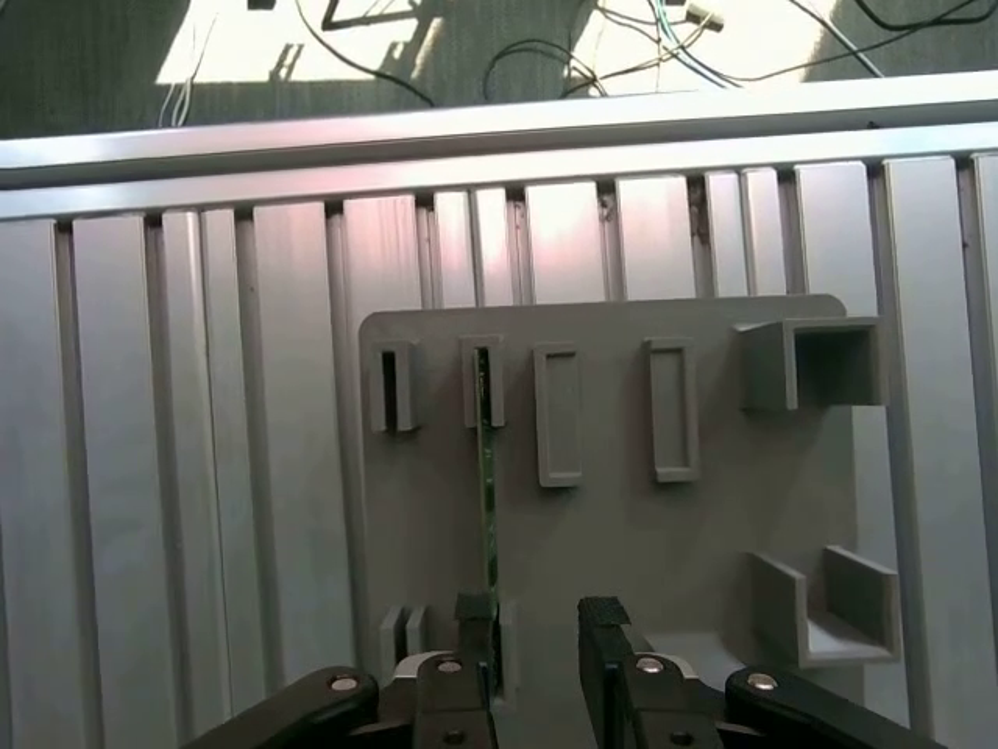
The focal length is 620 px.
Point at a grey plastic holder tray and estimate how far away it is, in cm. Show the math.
Position in the image: (674, 436)
Opposite edges: (366, 533), (855, 513)
Span in the image = √((855 - 366)² + (533 - 513)²) = 489 px
True span ≈ 20.7 cm
Depth = focal length × true span / span in the image = 620 × 20.7 / 489 = 26.2 cm
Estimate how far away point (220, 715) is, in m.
0.265
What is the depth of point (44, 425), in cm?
26.8
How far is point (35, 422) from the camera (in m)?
0.268
